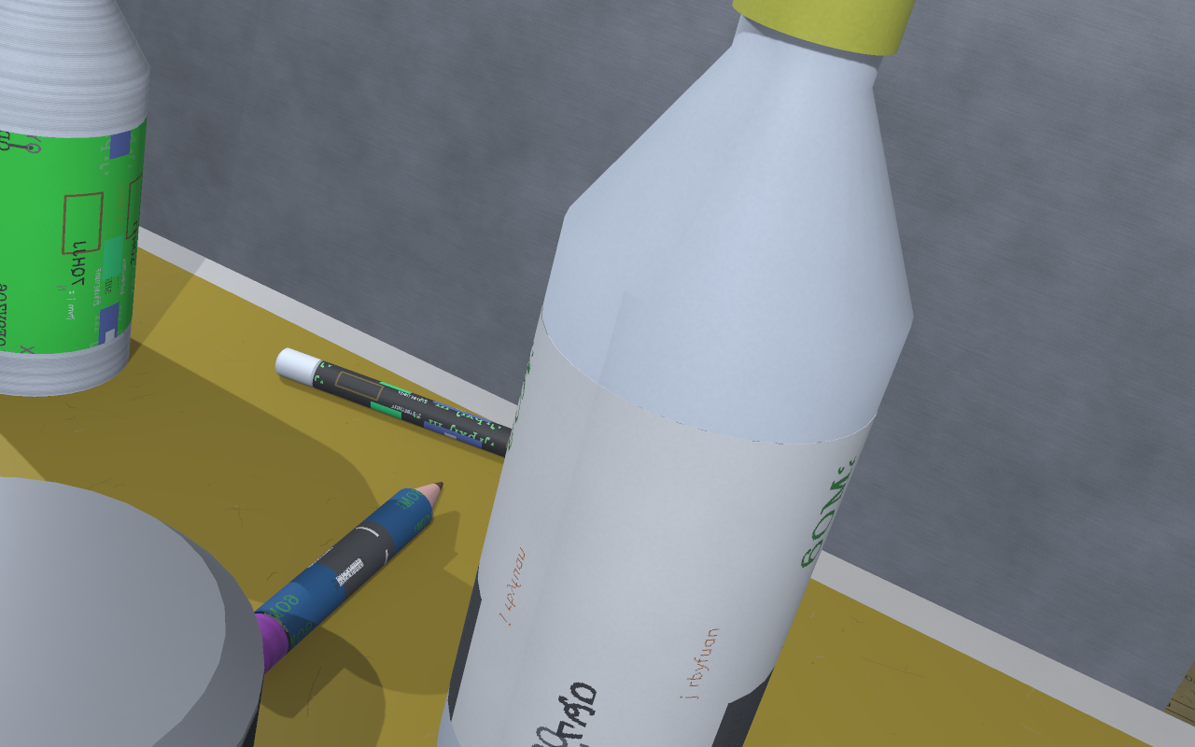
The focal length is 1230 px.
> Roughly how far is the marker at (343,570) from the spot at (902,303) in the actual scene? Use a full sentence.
The real-world distance between the marker at (343,570) and the spot at (902,303) is approximately 167 millimetres.
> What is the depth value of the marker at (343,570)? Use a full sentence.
The camera sees the marker at (343,570) at a depth of 319 millimetres.
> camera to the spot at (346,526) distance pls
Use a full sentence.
The range from the camera to the spot at (346,526) is 355 millimetres.
